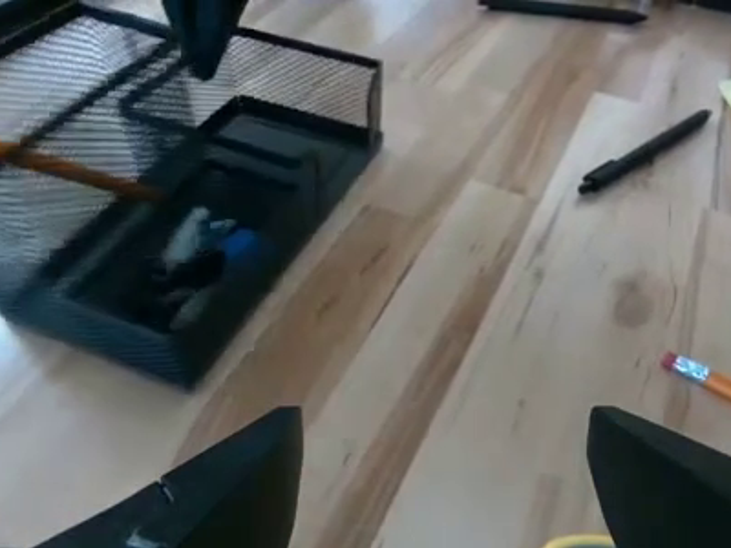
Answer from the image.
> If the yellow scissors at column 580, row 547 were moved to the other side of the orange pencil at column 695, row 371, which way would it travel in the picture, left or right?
right
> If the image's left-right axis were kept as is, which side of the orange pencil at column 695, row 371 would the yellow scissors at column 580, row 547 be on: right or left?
left
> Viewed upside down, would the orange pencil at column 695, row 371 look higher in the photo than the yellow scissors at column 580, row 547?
no
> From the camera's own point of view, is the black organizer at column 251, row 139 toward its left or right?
left
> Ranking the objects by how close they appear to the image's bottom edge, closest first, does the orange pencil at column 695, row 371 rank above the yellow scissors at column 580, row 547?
no
